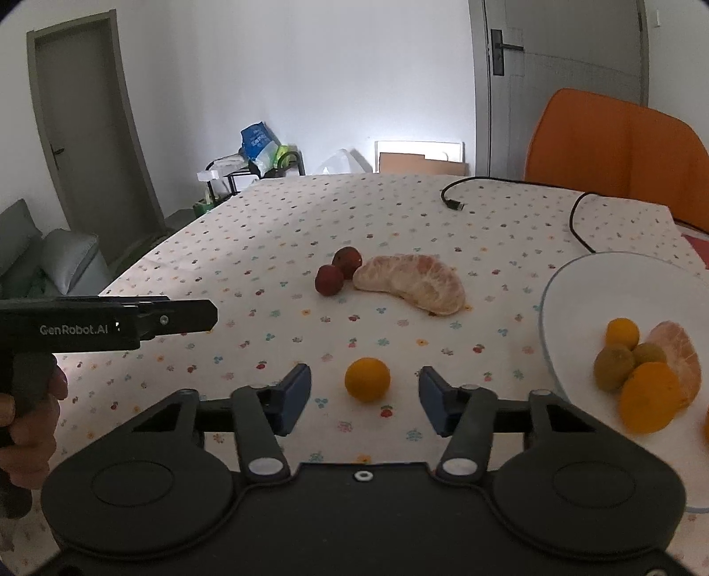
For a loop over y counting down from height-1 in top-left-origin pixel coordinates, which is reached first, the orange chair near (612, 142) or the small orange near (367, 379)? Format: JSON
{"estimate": "the small orange"}

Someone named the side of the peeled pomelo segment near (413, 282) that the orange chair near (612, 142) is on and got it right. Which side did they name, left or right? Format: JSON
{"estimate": "right"}

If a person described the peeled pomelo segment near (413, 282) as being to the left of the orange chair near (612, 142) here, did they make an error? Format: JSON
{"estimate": "no"}

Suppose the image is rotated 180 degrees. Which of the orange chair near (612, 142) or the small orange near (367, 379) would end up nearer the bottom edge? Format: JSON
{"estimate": "the orange chair"}

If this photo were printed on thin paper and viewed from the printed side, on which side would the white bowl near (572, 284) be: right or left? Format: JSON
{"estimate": "right"}

